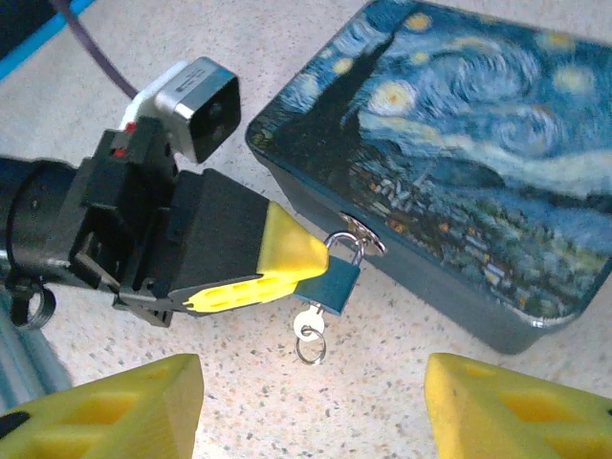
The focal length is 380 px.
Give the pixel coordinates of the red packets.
no red packets visible

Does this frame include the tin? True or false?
true

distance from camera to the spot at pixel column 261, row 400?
21 cm

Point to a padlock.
column 339, row 283

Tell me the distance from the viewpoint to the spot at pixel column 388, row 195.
16 cm

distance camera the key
18 cm

